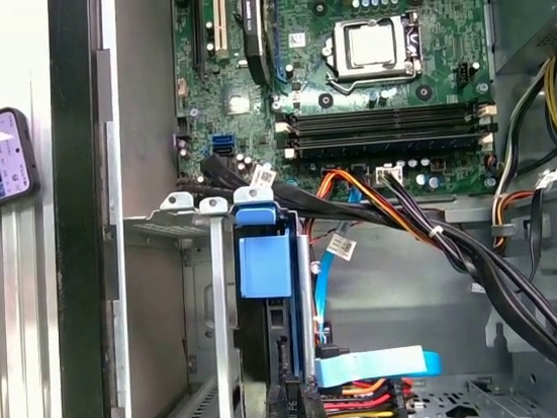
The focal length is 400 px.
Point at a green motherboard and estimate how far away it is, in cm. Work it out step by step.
Location: (220, 101)
Opposite edges: (176, 97), (491, 97)
Apparent size = 491 - 176 = 315 px
Physical size ≈ 24.5 cm
Depth = focal length × physical size / apparent size = 400 × 24.5 / 315 = 31.1 cm
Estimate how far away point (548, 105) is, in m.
0.277
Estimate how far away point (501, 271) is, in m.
0.229
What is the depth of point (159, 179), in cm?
27.5
